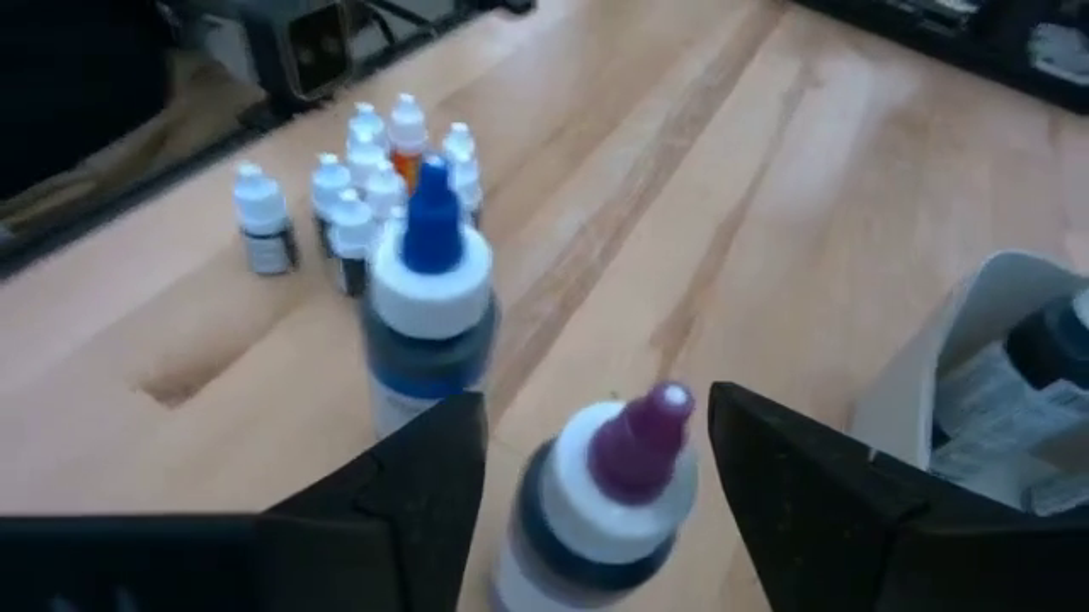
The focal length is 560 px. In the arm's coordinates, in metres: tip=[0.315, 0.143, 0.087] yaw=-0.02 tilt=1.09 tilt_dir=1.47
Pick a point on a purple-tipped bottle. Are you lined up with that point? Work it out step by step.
Purple-tipped bottle: pixel (599, 487)
Spot straight below the gripper: (600, 403)
Error right in the image ≈ -0.002 m
Error up in the image ≈ -0.017 m
Image right, in the arm's axes = (cos(yaw), sin(yaw)) = (cos(-0.02), sin(-0.02)) = (1.000, -0.020)
Image up, in the arm's axes = (-sin(yaw), cos(yaw)) = (0.020, 1.000)
Move = error right · image right + error up · image up = -0.002 · (1.000, -0.020) + (-0.017) · (0.020, 1.000) = (-0.002, -0.017) m
Target = tip + move = (0.315, 0.143) + (-0.002, -0.017) = (0.313, 0.126) m
Distance to move = √((-0.002)² + (-0.017)²) = 0.017 m
Lined up (within 0.02 m)? 0.017 < 0.02, so yes
